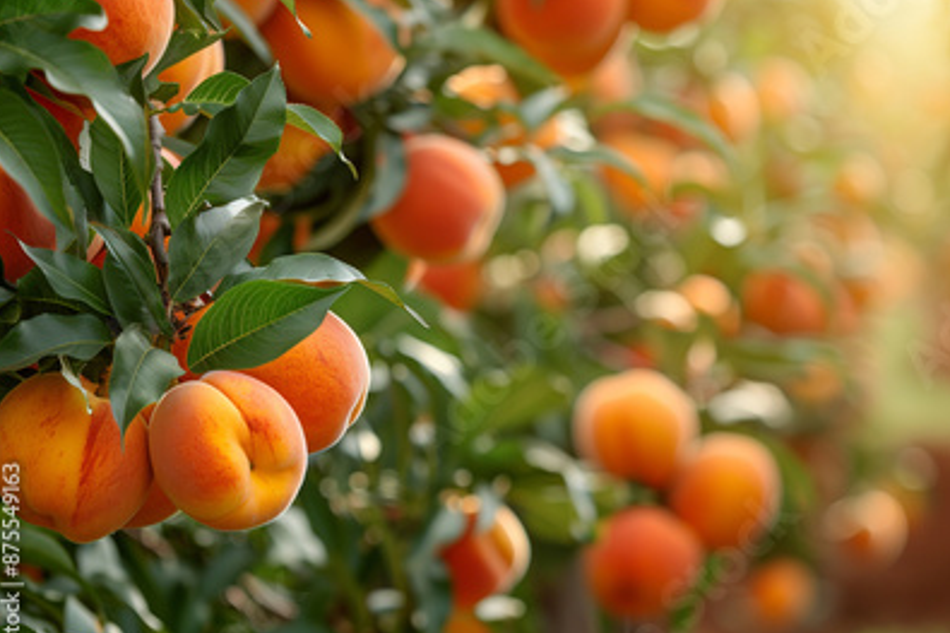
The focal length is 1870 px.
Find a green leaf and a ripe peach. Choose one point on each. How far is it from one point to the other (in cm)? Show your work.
Green leaf: pixel (258, 323), depth ≈ 85.6 cm
Ripe peach: pixel (227, 451), depth ≈ 82.3 cm
Offset in the image plane ≈ 5.7 cm
Depth offset = 85.6 - 82.3 = 3.3 cm
Distance = √(offset in the image plane² + depth offset²) = √(5.7² + 3.3²) = 6.6 cm
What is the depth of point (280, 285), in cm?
84.8
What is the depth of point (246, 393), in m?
0.849
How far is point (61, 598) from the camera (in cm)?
111.4
